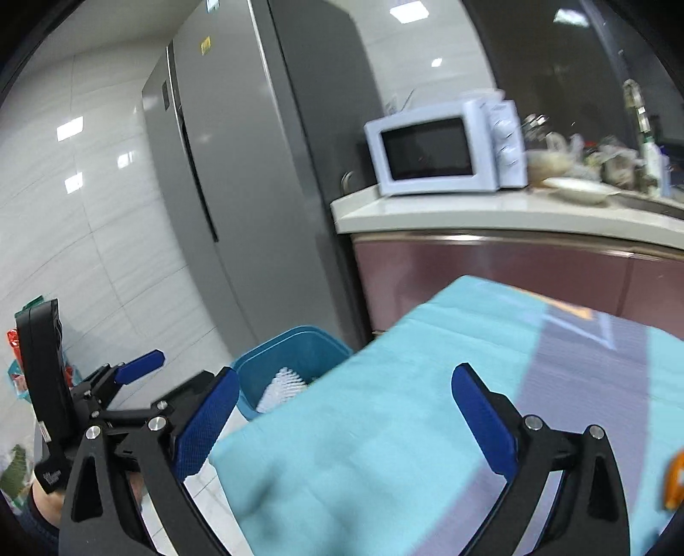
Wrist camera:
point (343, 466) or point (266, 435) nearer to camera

Point (343, 466) is closer.

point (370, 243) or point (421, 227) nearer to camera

Point (421, 227) is closer.

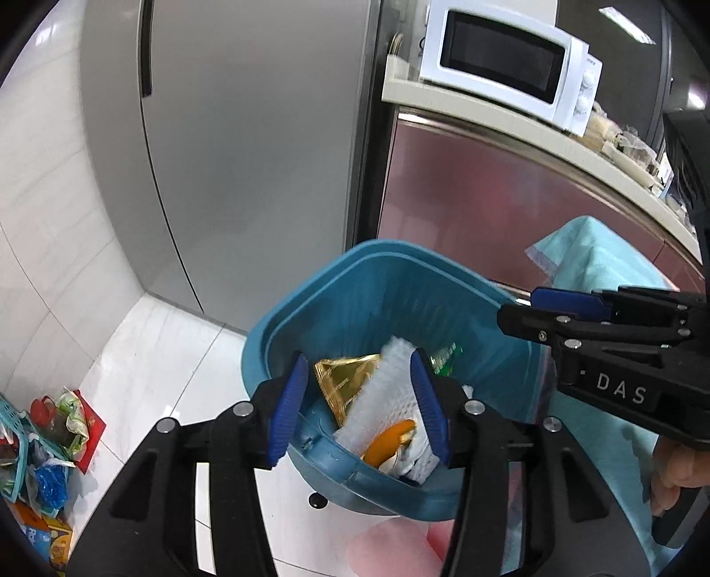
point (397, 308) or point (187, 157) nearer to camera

Point (397, 308) is closer.

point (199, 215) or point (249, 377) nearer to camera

Point (249, 377) is closer.

